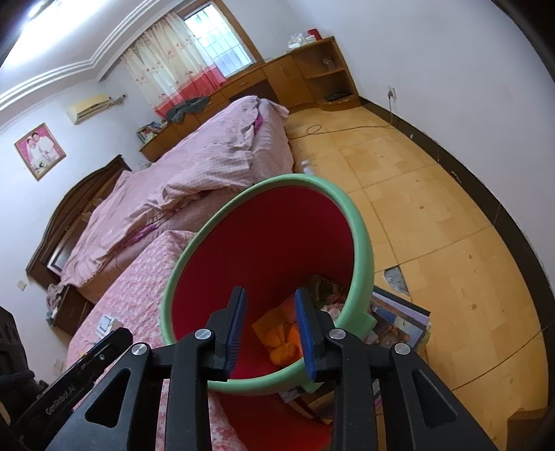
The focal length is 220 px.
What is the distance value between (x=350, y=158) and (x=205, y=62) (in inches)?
103.49

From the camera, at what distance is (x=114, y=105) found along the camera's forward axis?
2.414 m

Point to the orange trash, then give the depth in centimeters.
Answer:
(280,337), 32.8 centimeters

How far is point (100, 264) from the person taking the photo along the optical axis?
96.7 centimetres

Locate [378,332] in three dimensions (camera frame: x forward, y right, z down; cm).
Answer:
(31.0, 17.6, 18.2)

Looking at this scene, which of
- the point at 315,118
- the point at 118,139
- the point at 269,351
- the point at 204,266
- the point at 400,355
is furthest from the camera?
the point at 118,139

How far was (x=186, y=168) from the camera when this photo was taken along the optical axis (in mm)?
712

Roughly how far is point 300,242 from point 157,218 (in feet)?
2.329

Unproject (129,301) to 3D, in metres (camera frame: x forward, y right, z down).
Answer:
(0.315, -0.277, 0.138)

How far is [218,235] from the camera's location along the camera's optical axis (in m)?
0.303

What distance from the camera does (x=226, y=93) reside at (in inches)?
96.29

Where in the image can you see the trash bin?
(360, 242)

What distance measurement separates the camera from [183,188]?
0.681 meters

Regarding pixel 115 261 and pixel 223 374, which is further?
pixel 115 261

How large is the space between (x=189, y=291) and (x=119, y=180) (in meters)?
2.766

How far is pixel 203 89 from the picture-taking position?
258.5cm

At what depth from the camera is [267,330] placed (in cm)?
35.4

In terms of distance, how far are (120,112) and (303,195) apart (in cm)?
400.6

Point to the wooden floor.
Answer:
(433,193)

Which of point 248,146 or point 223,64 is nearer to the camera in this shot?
point 248,146
